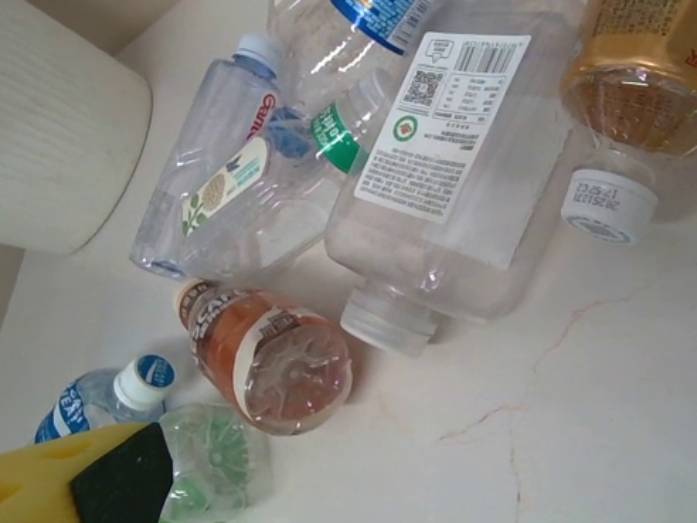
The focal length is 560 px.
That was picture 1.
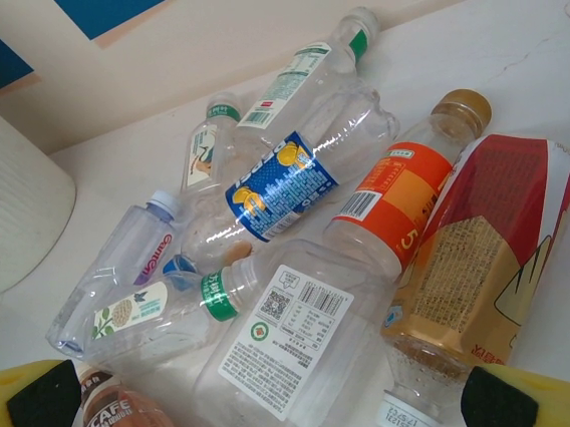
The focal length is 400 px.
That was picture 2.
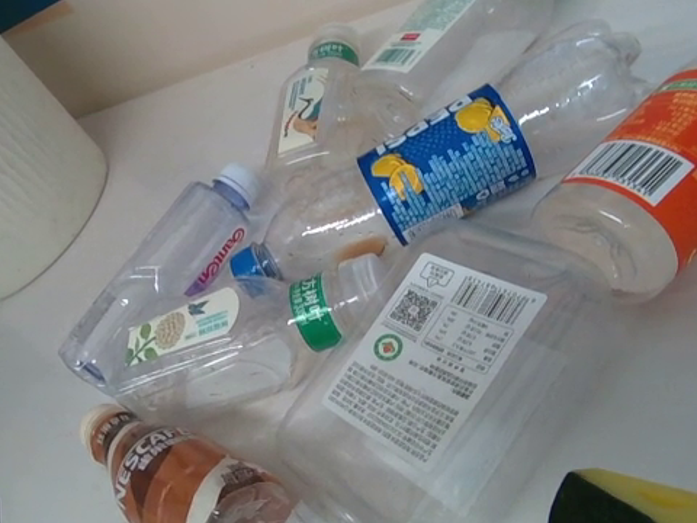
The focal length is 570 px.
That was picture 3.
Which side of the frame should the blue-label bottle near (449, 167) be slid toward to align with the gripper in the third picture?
left

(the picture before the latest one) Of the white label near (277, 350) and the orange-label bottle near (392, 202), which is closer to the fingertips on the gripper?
the white label

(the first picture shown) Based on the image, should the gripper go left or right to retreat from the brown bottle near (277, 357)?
right

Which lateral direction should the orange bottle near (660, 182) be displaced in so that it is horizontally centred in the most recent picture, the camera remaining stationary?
left

